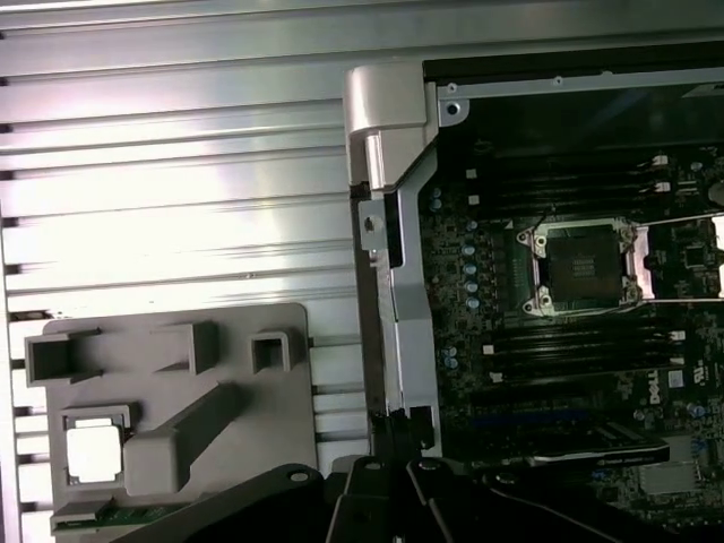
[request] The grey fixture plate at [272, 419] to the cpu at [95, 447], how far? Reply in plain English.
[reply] It comes to 139 mm.
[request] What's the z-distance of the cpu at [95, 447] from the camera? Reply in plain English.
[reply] Maybe 350 mm.
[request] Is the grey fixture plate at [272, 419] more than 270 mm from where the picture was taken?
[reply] yes
